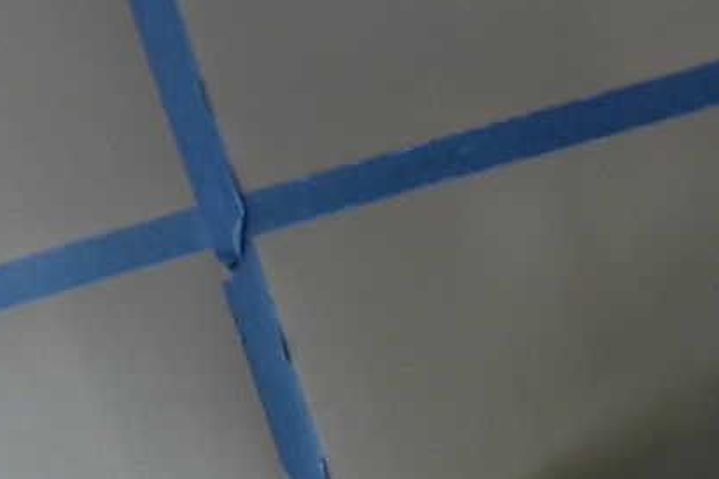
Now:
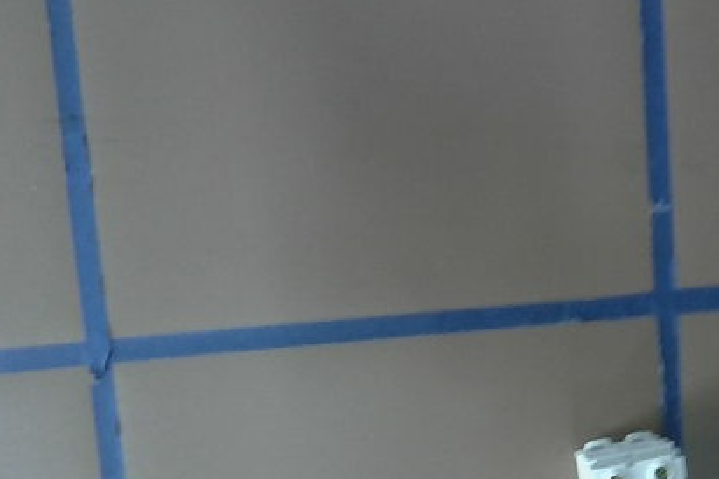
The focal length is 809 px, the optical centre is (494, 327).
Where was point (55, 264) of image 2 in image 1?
[114, 76]
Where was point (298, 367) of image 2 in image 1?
[575, 182]
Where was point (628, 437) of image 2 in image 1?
out of view
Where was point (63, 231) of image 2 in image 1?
[117, 11]
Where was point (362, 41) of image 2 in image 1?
out of view
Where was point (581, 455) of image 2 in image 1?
out of view
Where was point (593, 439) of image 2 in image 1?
out of view
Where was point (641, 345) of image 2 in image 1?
out of view
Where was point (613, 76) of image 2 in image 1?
out of view
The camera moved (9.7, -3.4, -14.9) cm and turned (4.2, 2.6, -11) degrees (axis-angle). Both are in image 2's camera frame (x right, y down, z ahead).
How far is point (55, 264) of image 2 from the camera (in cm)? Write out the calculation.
In image 1: (114, 76)
Lens distortion: small
Corrected for the turn = (114, 76) rotated by (-4.2, -2.6, 11) degrees = (128, 64)
Parallax in y = 64 - 264 = -200 px
Pixels from centre = 64 - 327 = -263 px
Depth = (focal length * move down - pixels from centre * move ahead) / parallax = (809 * (-3.4) - (-263) * (-14.9)) / (-200) = (-2750.6 - 3918.7) / (-200) = -6669.3 / (-200) = 33.3 cm
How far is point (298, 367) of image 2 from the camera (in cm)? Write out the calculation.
In image 1: (575, 182)
Lens distortion: small
Corrected for the turn = (575, 182) rotated by (-4.2, -2.6, 11) degrees = (558, 257)
Parallax in x = 558 - 298 = 260 px
Pixels from centre = 558 - 494 = 64 px
Depth = (focal length * move right - pixels from centre * move ahead) / parallax = (809 * 9.7 - 64 * (-14.9)) / 260 = (7847.3 - (-953.6)) / 260 = 8800.9 / 260 = 33.8 cm
